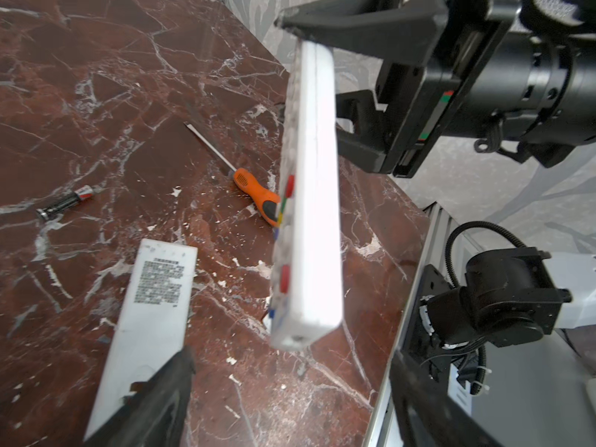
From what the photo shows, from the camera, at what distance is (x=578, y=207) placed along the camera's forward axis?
48.9cm

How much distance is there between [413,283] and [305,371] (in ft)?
0.811

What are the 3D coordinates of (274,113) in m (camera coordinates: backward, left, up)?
(-0.454, 0.044, 0.186)

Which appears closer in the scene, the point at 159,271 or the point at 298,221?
the point at 298,221

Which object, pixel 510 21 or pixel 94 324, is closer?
pixel 510 21

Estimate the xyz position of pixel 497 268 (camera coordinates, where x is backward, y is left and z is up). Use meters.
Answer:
(-0.289, -0.223, -0.047)

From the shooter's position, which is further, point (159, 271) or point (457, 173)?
point (457, 173)

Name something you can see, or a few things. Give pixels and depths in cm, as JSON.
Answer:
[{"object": "white remote", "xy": [311, 193], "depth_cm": 7.9}, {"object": "orange screwdriver", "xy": [256, 195], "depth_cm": 31.3}]

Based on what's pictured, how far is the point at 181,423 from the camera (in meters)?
0.086

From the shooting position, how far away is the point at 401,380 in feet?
0.279

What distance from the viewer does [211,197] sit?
0.299 meters

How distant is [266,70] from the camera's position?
517 millimetres

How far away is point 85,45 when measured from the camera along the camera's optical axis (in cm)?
31.4

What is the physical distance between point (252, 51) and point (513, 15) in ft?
1.747

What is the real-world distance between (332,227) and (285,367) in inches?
8.46

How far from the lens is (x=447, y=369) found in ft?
1.132

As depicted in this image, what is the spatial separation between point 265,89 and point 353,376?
18.13 inches

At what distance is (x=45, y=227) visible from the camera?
201 millimetres
